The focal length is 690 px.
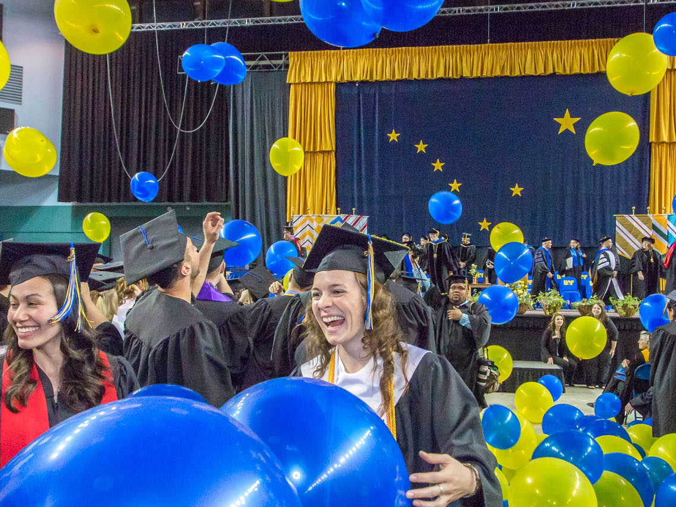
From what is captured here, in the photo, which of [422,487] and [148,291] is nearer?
[422,487]

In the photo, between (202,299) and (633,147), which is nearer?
(202,299)

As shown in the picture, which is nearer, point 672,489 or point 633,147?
point 672,489

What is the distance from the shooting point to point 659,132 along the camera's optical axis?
41.9 ft

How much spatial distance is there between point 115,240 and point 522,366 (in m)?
10.6

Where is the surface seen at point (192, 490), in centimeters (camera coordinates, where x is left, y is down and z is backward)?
(16, 27, -78)

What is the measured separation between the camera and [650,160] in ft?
42.3

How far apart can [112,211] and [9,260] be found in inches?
564

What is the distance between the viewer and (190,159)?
14.8m

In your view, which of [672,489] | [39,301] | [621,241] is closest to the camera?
[39,301]

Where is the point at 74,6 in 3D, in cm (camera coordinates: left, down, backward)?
(189, -178, -500)

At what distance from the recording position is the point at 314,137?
14.3m

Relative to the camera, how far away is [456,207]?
31.9 ft

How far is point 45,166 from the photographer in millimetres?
7778

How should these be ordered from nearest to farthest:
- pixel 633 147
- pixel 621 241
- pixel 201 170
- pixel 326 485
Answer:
1. pixel 326 485
2. pixel 633 147
3. pixel 621 241
4. pixel 201 170

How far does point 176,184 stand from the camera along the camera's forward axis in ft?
48.9

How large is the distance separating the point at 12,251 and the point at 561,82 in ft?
42.2

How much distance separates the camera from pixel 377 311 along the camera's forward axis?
1.84m

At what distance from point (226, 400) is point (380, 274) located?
0.98 metres

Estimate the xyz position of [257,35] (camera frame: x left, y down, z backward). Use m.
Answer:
(1.70, -4.61, -14.63)

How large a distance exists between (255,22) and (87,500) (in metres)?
13.5

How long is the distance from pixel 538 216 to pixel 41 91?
36.0ft

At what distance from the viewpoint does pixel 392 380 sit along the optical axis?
5.55 ft
